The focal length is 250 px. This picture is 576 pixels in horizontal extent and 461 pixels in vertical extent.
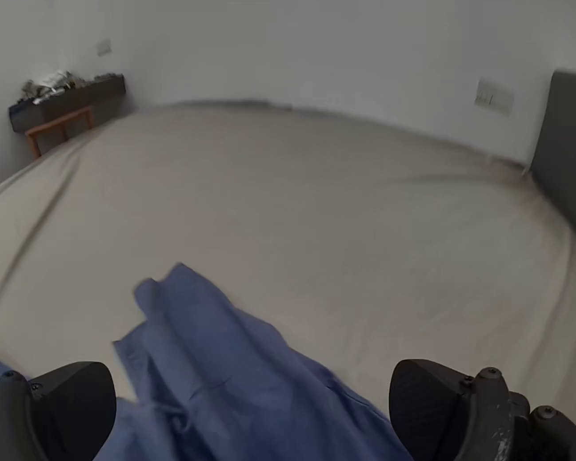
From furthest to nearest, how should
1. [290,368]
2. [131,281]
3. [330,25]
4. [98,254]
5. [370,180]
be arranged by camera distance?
[330,25]
[370,180]
[98,254]
[131,281]
[290,368]

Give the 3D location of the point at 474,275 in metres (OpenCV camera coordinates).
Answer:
(0.250, 0.056, 0.277)

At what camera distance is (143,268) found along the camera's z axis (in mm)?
267

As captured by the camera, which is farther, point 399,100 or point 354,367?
point 399,100

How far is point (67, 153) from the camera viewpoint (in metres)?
0.650

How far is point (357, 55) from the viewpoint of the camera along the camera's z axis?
82.6 cm

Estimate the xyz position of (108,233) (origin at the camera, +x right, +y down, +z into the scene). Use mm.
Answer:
(-269, 2, 314)

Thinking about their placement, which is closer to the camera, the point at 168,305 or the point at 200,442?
the point at 200,442

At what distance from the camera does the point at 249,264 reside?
28.2 cm

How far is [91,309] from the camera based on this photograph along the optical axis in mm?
212

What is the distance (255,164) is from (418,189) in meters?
0.322

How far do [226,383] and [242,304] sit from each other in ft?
0.275

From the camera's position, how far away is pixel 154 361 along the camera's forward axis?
0.178m

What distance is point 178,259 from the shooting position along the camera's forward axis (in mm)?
282

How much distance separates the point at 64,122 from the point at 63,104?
0.161 metres

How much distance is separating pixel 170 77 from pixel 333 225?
134.8 centimetres

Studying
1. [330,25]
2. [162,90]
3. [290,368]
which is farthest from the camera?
[162,90]

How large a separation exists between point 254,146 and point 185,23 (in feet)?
3.248

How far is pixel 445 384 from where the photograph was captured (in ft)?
0.180

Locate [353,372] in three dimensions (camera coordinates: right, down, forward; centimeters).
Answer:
(5.8, 11.8, 18.8)

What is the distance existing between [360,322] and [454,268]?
0.542 feet

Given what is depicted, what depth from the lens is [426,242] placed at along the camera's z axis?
326mm

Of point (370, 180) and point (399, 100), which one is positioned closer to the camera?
point (370, 180)
